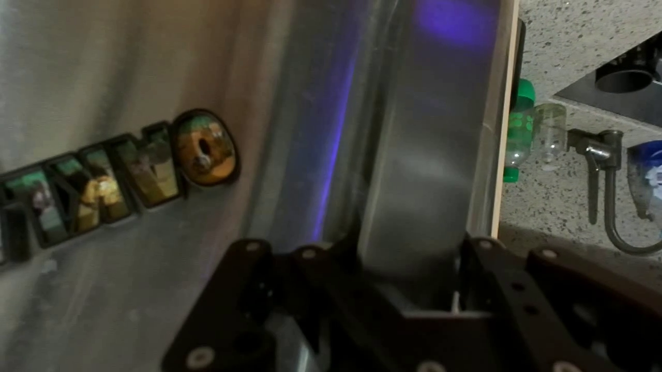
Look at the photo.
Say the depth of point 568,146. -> Approximately 1160 millimeters.
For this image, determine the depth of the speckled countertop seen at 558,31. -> Approximately 791 millimeters.
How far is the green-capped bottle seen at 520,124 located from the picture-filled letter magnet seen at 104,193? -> Approximately 983 millimeters.
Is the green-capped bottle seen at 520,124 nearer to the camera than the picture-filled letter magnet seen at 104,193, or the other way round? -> The picture-filled letter magnet.
